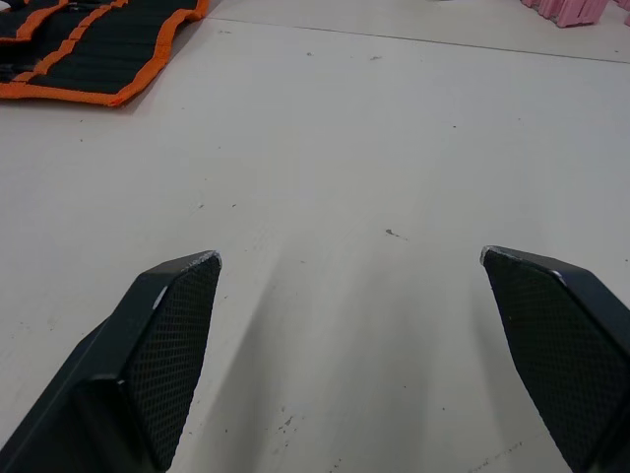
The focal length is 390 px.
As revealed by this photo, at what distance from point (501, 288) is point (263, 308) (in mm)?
75

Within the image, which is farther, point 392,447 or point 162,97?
point 162,97

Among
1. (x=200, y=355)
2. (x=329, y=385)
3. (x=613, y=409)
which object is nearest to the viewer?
(x=613, y=409)

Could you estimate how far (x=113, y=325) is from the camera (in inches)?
2.47

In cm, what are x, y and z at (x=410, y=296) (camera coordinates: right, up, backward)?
(3.4, -2.1, -13.5)

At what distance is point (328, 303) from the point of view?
0.133 metres

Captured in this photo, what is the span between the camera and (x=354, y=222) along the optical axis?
0.523 ft

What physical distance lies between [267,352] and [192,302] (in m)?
0.048

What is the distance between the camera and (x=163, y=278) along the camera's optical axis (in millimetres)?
73

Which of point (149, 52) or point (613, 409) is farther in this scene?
point (149, 52)

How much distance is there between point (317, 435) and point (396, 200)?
0.100 meters

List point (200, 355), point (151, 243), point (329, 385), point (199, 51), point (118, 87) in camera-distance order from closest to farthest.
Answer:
point (200, 355) < point (329, 385) < point (151, 243) < point (118, 87) < point (199, 51)

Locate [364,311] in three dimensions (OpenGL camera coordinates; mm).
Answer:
(17, -26, -131)

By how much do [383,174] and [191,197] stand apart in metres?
0.088

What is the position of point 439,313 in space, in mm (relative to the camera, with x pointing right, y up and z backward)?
(42, -26, -130)

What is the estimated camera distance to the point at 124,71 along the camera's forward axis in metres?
0.244

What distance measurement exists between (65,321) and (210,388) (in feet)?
0.190

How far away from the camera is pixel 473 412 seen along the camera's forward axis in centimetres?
10.8

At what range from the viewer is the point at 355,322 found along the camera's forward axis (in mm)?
128

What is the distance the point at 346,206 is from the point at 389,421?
8.7cm

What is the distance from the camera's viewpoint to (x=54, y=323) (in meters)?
0.129

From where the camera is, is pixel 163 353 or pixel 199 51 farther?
pixel 199 51

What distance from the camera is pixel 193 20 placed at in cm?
31.6
